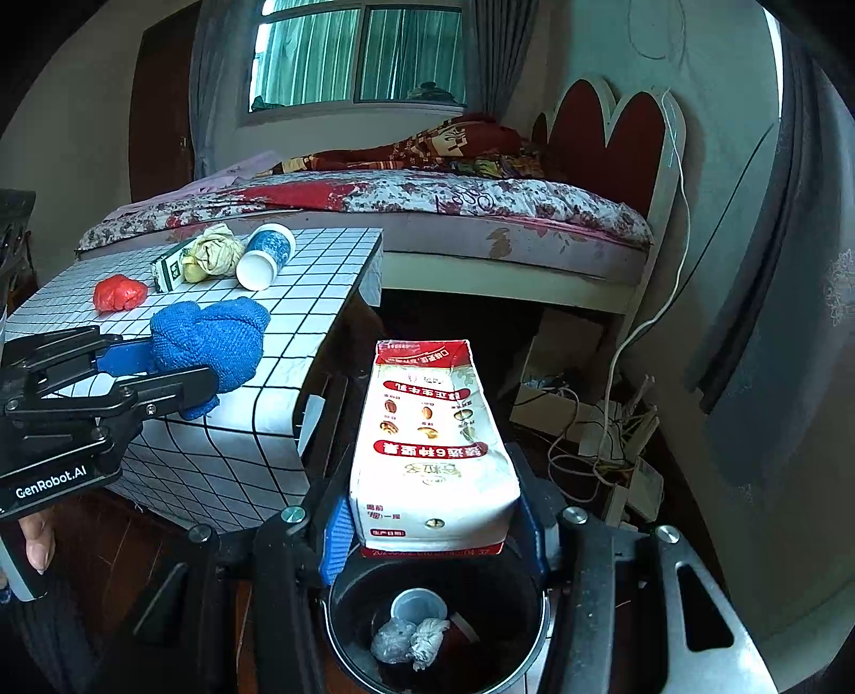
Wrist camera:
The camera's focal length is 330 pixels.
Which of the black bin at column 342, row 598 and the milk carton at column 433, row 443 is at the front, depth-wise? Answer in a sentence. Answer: Between the milk carton at column 433, row 443 and the black bin at column 342, row 598, the nearer to the camera turns out to be the milk carton.
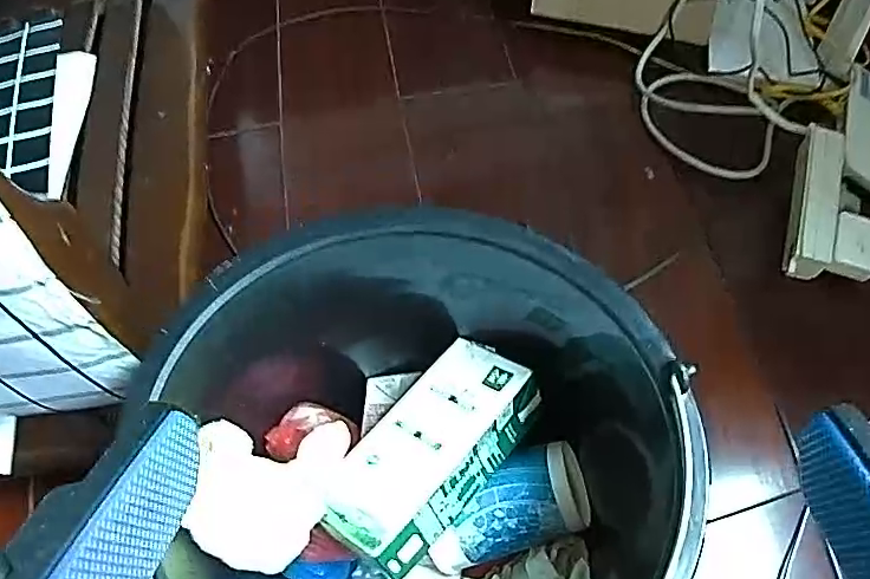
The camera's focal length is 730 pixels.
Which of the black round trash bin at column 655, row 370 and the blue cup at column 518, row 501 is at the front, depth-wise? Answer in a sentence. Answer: Between the blue cup at column 518, row 501 and the black round trash bin at column 655, row 370, the nearer to the camera turns out to be the black round trash bin.
